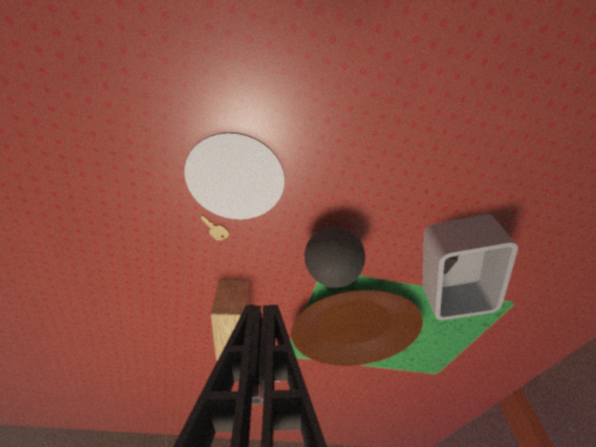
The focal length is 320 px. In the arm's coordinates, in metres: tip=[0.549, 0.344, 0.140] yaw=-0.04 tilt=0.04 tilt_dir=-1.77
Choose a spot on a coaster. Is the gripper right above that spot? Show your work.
Coaster: at (235, 175)
Where the gripper would land: (276, 129)
Error right in the picture ≈ -0.041 m
Error up in the picture ≈ -0.047 m
Picture right, in the arm's axes = (cos(yaw), sin(yaw)) = (cos(-0.04), sin(-0.04)) = (0.999, -0.040)
Picture up, in the arm's axes = (-sin(yaw), cos(yaw)) = (0.040, 0.999)
Move = error right * picture right + error up * picture up = -0.041 * (0.999, -0.040) + (-0.047) * (0.040, 0.999) = (-0.043, -0.045) m
New position = tip + move = (0.549, 0.344) + (-0.043, -0.045) = (0.506, 0.299) m
Length of the move = sqrt((-0.043)^2 + (-0.045)^2) = 0.062 m
Lined up (within 0.02 m)? 0.062 >= 0.02, so no
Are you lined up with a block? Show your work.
Block: at (227, 310)
Where the gripper would land: (276, 129)
Error right in the picture ≈ -0.061 m
Error up in the picture ≈ -0.205 m
Picture right, in the arm's axes = (cos(yaw), sin(yaw)) = (cos(-0.04), sin(-0.04)) = (0.999, -0.040)
Picture up, in the arm's axes = (-sin(yaw), cos(yaw)) = (0.040, 0.999)
Move = error right * picture right + error up * picture up = -0.061 * (0.999, -0.040) + (-0.205) * (0.040, 0.999) = (-0.069, -0.202) m
New position = tip + move = (0.549, 0.344) + (-0.069, -0.202) = (0.480, 0.142) m
Length of the move = sqrt((-0.069)^2 + (-0.202)^2) = 0.213 m
Lined up (within 0.02 m)? 0.213 >= 0.02, so no
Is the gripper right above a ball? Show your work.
Ball: at (334, 256)
Where the gripper would land: (276, 129)
Error right in the picture ≈ 0.057 m
Error up in the picture ≈ -0.107 m
Picture right, in the arm's axes = (cos(yaw), sin(yaw)) = (cos(-0.04), sin(-0.04)) = (0.999, -0.040)
Picture up, in the arm's axes = (-sin(yaw), cos(yaw)) = (0.040, 0.999)
Move = error right * picture right + error up * picture up = 0.057 * (0.999, -0.040) + (-0.107) * (0.040, 0.999) = (0.053, -0.109) m
New position = tip + move = (0.549, 0.344) + (0.053, -0.109) = (0.602, 0.235) m
Length of the move = sqrt(0.053^2 + (-0.109)^2) = 0.121 m
Lined up (within 0.02 m)? 0.121 >= 0.02, so no
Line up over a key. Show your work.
Key: at (216, 229)
Where the gripper would land: (276, 129)
Error right in the picture ≈ -0.069 m
Error up in the picture ≈ -0.117 m
Picture right, in the arm's axes = (cos(yaw), sin(yaw)) = (cos(-0.04), sin(-0.04)) = (0.999, -0.040)
Picture up, in the arm's axes = (-sin(yaw), cos(yaw)) = (0.040, 0.999)
Move = error right * picture right + error up * picture up = -0.069 * (0.999, -0.040) + (-0.117) * (0.040, 0.999) = (-0.074, -0.114) m
New position = tip + move = (0.549, 0.344) + (-0.074, -0.114) = (0.475, 0.230) m
Length of the move = sqrt((-0.074)^2 + (-0.114)^2) = 0.136 m
Lined up before the move (within 0.02 m)? 0.136 >= 0.02, so no
